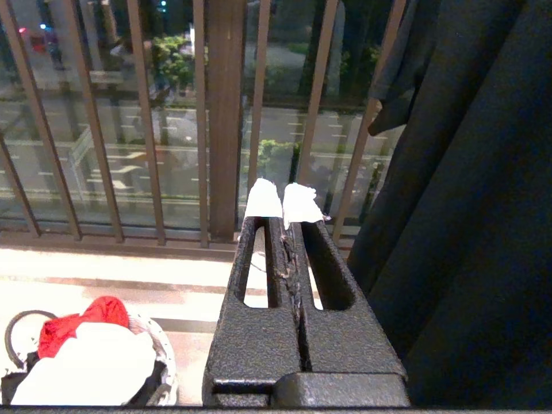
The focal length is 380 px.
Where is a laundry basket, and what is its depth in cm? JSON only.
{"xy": [161, 360], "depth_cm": 86.2}
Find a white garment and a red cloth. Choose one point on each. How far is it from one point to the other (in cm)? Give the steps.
White garment: pixel (91, 374), depth ≈ 72.2 cm
Red cloth: pixel (74, 324), depth ≈ 86.6 cm
Gap across the image ≈ 11.2 cm
Depth gap = 86.6 - 72.2 = 14.4 cm
Total distance = √(gap across the image² + depth gap²) = √(11.2² + 14.4²) = 18.2 cm
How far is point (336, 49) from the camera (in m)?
0.759
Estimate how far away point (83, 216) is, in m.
1.111
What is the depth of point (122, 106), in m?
0.868
